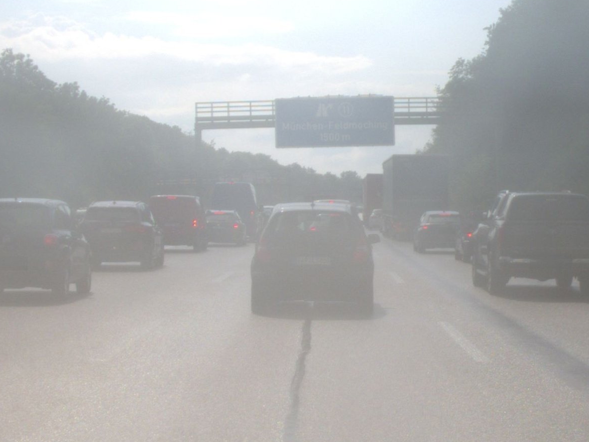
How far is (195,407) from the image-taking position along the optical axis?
12962 mm

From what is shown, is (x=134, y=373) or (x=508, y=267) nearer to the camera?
(x=134, y=373)

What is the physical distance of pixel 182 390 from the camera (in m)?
14.2

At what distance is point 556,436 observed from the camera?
446 inches

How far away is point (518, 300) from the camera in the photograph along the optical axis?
28.6 meters

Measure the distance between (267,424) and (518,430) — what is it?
1714 millimetres

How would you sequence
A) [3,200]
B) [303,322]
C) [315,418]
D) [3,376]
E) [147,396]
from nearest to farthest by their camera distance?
1. [315,418]
2. [147,396]
3. [3,376]
4. [303,322]
5. [3,200]

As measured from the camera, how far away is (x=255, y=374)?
15.5 m

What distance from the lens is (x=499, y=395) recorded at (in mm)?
13837

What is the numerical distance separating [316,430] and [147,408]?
155 centimetres

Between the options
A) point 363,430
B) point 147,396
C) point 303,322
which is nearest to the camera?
point 363,430

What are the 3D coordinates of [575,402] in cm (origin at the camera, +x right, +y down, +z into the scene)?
(214, 137, 1307)

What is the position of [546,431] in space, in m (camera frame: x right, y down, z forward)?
(1.70, 1.41, 11.54)

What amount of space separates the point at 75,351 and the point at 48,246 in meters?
9.34

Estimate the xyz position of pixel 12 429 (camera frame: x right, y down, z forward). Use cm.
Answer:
(-192, 141, 1179)

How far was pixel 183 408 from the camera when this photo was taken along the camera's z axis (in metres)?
13.0

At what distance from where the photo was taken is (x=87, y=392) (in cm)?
1415

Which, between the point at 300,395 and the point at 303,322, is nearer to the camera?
the point at 300,395

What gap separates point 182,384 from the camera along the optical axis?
1463cm

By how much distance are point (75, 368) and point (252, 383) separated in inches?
78.6

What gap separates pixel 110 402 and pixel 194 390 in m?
0.97

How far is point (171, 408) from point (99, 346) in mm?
5753

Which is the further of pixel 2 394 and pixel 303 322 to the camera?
pixel 303 322
